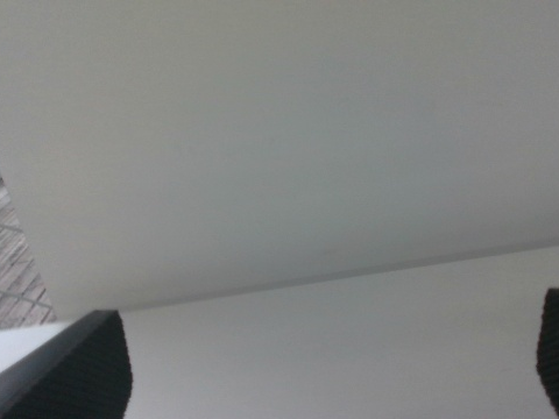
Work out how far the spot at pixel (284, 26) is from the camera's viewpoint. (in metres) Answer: It's about 0.54 m away.
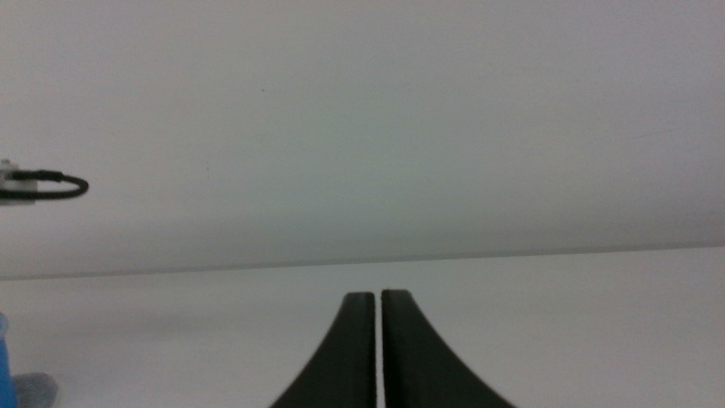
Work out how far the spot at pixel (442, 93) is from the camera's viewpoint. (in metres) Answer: It's about 0.60 m away.
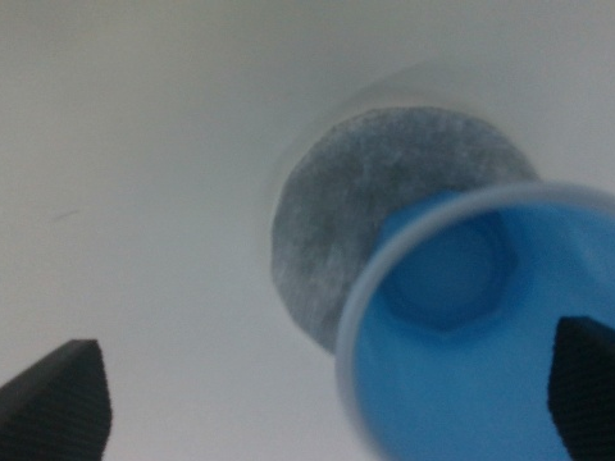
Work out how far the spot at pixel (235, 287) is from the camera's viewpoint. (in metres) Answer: It's about 0.19 m away.
